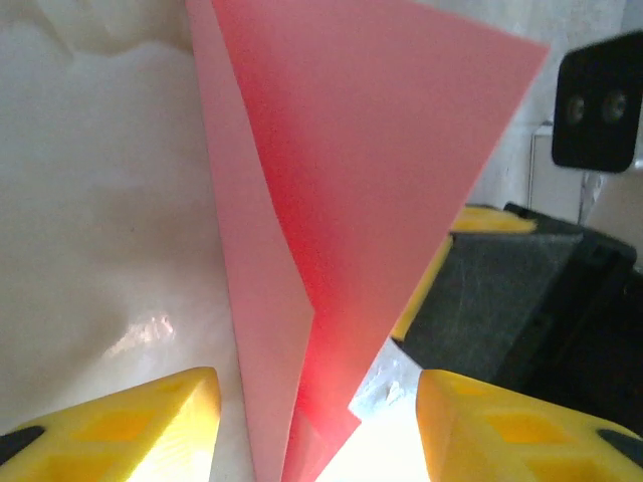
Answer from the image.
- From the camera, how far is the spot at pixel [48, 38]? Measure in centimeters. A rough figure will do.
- 8 centimeters
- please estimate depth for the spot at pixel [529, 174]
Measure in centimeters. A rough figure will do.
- 32 centimeters
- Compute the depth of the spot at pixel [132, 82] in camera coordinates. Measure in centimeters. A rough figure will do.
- 9 centimeters
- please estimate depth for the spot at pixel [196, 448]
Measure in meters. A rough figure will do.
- 0.08 meters
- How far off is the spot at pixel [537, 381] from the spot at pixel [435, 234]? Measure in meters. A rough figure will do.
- 0.08 meters
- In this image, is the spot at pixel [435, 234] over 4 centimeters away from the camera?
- yes
